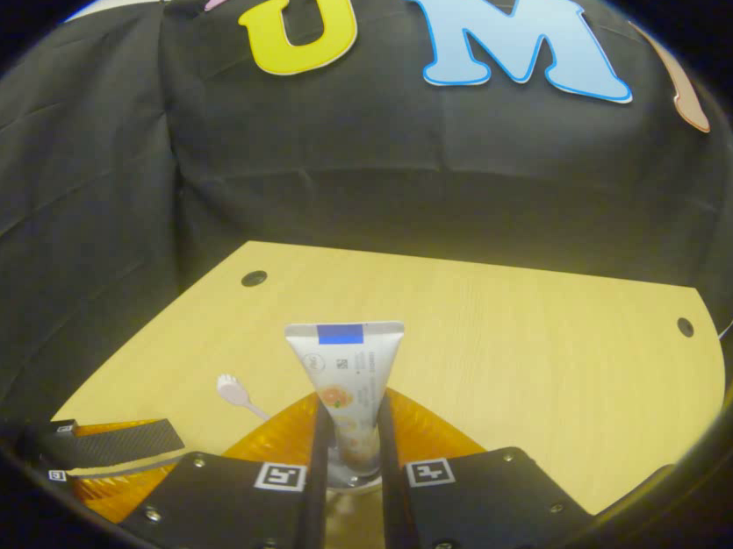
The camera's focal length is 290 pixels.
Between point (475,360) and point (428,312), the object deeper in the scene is point (428,312).
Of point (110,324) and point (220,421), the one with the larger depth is point (110,324).
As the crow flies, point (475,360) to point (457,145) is thirty-nine centimetres.
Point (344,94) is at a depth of forty-six centimetres.
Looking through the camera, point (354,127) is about fifty centimetres away.
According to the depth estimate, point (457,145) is forty-three centimetres from the camera.
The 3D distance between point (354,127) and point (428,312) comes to forty-two centimetres.
